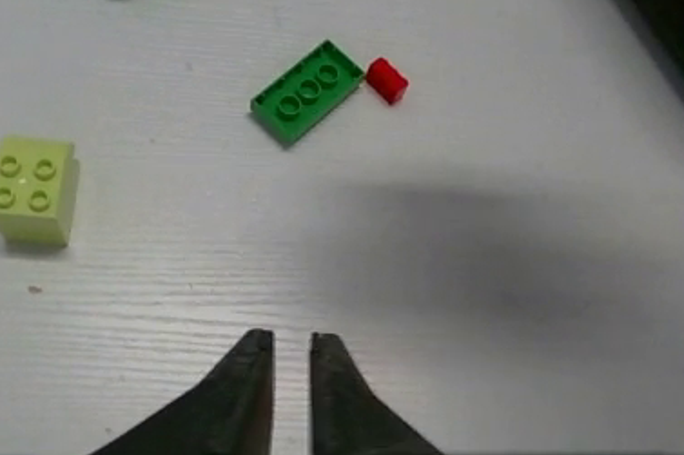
What's the minimum gripper opening that fits around the green lego at <300, 98>? Approximately 3.4 cm.
What's the depth of the green lego at <300, 98> in this frame? Approximately 40.7 cm.
How far is the small red lego at <385, 78> from me, looking through this camera? Approximately 41.5 cm.
I want to know how far the small red lego at <385, 78> is from the green lego at <300, 98>. Approximately 5.2 cm.
